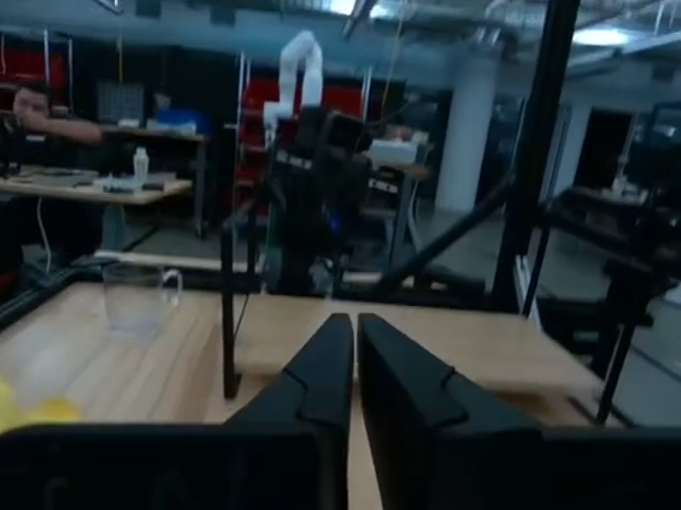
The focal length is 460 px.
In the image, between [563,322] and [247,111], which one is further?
[247,111]

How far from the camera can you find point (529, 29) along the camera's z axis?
463.2cm

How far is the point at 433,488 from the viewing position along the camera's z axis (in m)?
0.06

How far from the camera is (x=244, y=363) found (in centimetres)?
45.2

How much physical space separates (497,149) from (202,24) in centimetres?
320.7

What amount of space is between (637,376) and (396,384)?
9.894ft

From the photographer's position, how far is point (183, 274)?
76.3 cm

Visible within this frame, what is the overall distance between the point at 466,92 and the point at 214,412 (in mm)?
4957

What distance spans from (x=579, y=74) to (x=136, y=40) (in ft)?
13.89

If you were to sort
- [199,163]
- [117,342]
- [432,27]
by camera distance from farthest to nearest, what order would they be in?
[432,27]
[199,163]
[117,342]

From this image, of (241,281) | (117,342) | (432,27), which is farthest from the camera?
(432,27)

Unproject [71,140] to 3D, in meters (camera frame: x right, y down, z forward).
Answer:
(-1.482, -0.629, 2.455)

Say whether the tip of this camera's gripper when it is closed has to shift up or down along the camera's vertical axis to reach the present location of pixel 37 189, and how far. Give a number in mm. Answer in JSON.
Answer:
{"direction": "up", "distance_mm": 314}

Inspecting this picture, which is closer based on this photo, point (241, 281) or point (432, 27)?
point (241, 281)

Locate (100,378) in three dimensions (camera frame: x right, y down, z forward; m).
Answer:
(-0.235, 0.121, 0.435)

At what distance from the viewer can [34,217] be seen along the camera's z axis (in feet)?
7.58

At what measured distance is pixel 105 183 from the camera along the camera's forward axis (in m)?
2.20

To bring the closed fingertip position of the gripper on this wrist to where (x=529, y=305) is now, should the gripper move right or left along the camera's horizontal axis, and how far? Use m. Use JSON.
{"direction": "right", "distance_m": 0.305}

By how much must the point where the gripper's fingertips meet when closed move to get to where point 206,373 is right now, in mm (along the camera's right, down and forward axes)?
(-146, 105, 365)

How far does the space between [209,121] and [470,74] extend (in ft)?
8.82

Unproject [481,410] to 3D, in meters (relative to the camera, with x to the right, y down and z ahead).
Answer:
(0.019, 0.021, 0.063)

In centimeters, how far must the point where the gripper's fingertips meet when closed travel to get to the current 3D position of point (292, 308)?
47.5

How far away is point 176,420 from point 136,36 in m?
4.63

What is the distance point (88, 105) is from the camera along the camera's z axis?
4088 mm

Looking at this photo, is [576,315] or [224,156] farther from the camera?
[224,156]

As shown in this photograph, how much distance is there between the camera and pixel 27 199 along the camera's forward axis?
226.8 centimetres

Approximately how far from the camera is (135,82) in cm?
407.1
